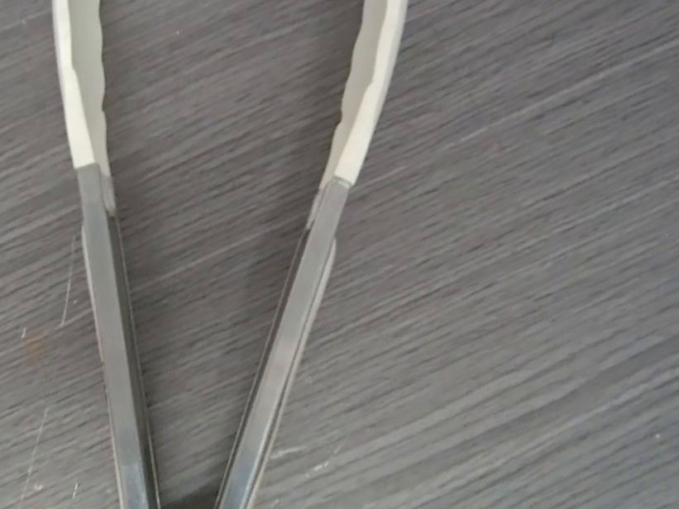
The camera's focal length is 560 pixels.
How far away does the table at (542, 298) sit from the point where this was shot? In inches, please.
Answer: 8.0 inches
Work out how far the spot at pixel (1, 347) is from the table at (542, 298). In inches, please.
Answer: 6.9 inches
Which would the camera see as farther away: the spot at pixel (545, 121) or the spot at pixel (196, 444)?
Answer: the spot at pixel (545, 121)
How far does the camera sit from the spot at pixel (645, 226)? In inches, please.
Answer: 8.4 inches
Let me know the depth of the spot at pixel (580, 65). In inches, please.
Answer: 8.6 inches
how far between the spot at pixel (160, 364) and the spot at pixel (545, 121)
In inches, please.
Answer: 5.8 inches
